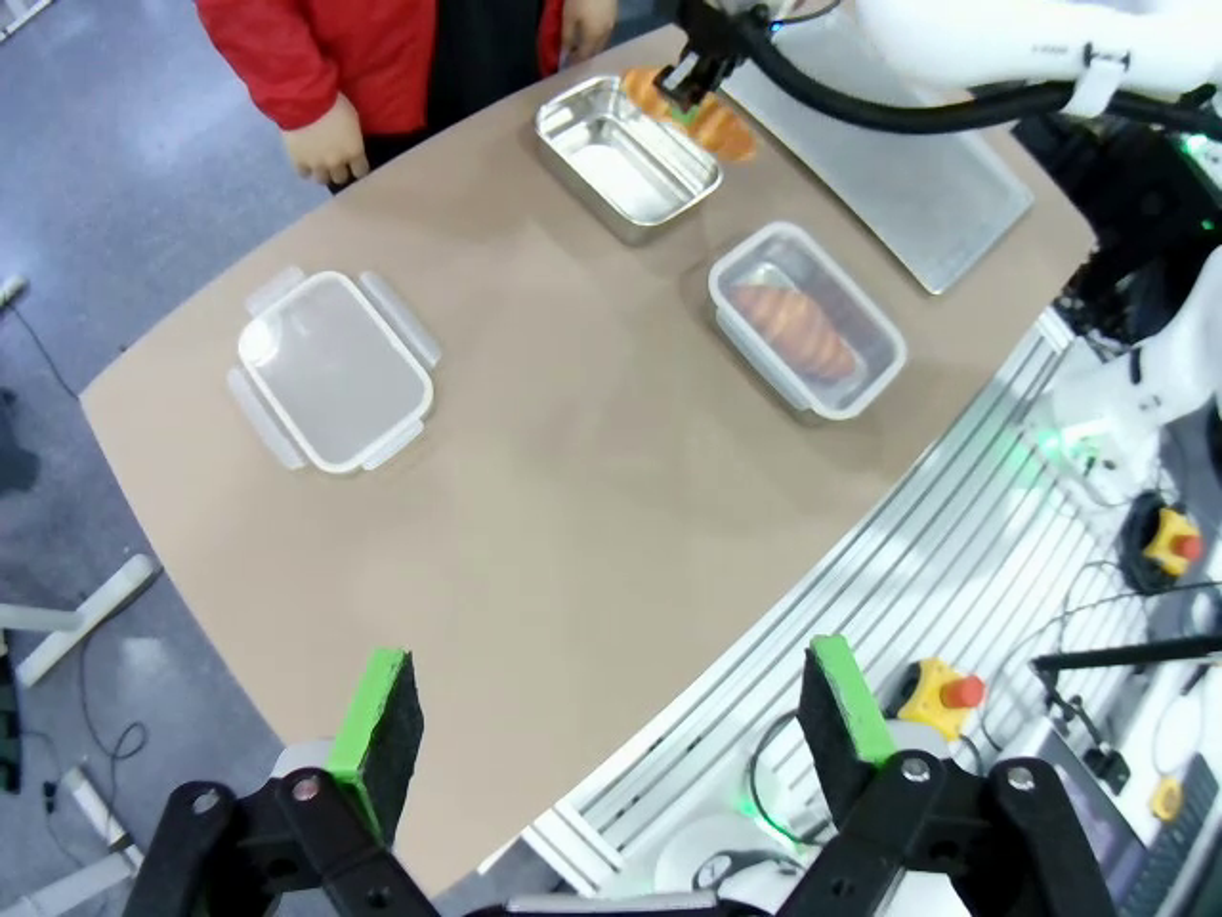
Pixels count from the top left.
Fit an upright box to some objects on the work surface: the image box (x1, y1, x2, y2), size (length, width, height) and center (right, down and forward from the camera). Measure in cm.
- clear plastic lid: [239, 271, 433, 474], [19.8, 13.3, 1.5], [-25.4, -8.1, 59.7] cm

